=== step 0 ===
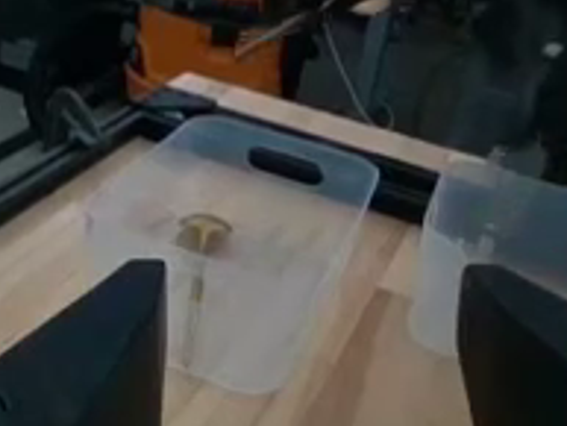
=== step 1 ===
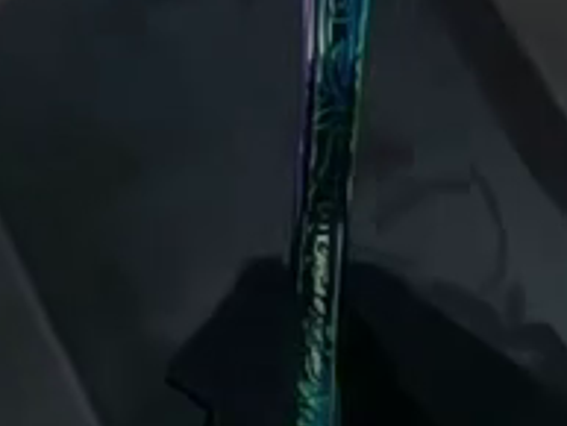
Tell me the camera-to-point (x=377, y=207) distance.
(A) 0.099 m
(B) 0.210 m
B
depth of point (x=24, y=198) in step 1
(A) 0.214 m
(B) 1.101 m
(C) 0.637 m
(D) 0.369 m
A
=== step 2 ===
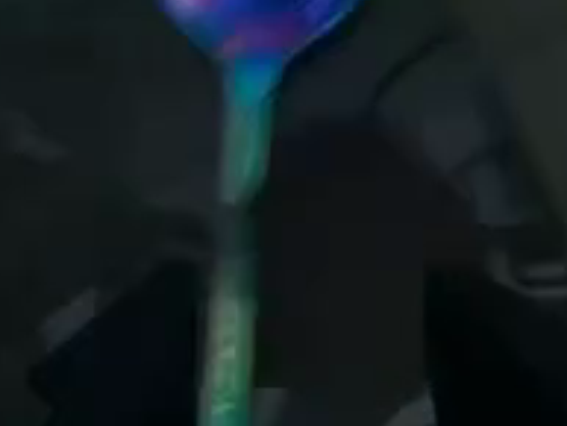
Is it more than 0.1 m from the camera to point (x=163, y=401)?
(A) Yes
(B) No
B
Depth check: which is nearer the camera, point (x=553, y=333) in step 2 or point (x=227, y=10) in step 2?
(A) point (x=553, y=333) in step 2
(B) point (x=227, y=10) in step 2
A
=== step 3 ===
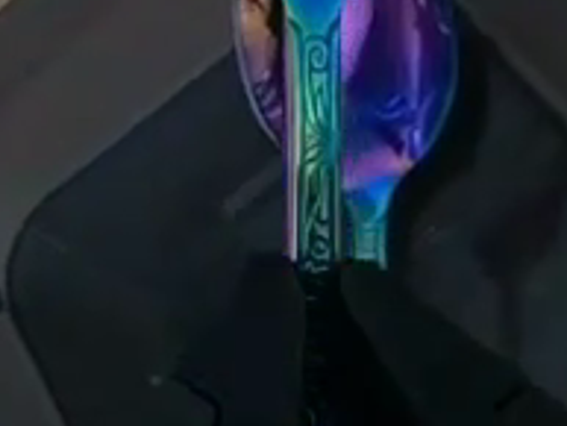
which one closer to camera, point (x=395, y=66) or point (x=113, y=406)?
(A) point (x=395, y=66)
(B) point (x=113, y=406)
A
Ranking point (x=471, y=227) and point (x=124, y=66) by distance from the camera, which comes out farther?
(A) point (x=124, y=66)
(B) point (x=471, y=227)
A
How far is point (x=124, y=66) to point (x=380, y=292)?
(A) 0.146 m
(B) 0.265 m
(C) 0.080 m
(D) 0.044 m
A
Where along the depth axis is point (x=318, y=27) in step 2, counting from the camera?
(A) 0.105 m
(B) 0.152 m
B
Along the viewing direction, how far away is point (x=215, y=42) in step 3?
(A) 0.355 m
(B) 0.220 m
B
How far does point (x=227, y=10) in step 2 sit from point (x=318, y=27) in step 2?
0.015 m.
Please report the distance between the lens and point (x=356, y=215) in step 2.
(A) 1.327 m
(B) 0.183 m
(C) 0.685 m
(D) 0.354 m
B
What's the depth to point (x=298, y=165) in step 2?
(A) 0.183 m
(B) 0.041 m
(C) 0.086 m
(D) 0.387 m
A
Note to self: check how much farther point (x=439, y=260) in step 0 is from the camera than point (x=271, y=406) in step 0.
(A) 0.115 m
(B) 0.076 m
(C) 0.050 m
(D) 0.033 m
A
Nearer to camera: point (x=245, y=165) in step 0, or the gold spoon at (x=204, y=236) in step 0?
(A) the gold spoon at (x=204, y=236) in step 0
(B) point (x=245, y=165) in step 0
A
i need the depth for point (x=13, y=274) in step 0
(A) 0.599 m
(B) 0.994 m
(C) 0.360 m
A
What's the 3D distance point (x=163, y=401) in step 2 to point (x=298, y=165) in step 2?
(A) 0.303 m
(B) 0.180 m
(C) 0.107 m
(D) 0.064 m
C
